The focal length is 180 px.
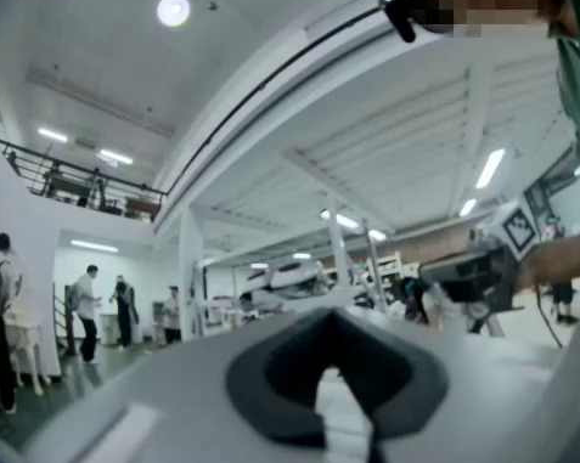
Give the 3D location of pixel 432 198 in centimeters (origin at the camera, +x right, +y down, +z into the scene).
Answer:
(312.3, -71.1, 324.9)

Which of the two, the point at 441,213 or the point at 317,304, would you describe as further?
the point at 441,213

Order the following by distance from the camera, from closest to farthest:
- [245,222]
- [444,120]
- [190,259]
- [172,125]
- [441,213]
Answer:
1. [444,120]
2. [190,259]
3. [245,222]
4. [441,213]
5. [172,125]

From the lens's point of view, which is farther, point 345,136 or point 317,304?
point 345,136

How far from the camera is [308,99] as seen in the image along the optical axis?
109.1cm

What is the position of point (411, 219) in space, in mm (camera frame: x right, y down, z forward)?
(3474, -320, 4523)

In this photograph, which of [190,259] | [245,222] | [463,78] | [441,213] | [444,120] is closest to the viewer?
[463,78]

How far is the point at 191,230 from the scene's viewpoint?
7.655 ft

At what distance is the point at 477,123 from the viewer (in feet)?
3.581

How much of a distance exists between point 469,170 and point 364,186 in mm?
1907

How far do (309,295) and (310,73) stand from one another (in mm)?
1572

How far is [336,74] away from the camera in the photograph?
964mm

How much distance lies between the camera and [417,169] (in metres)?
2.256

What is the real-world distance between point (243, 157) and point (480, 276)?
68.29 inches

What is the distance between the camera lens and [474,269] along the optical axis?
167mm

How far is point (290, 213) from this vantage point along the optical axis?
3.611 meters

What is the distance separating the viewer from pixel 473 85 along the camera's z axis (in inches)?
30.95

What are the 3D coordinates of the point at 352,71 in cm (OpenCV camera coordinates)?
(34.8, -103.0, 87.9)

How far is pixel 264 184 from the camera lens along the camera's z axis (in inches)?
101.29

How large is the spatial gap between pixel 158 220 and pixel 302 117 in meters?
3.776

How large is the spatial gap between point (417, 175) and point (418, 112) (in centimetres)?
136.5

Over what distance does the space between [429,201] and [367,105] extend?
326.4 centimetres

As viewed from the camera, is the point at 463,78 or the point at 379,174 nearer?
the point at 463,78
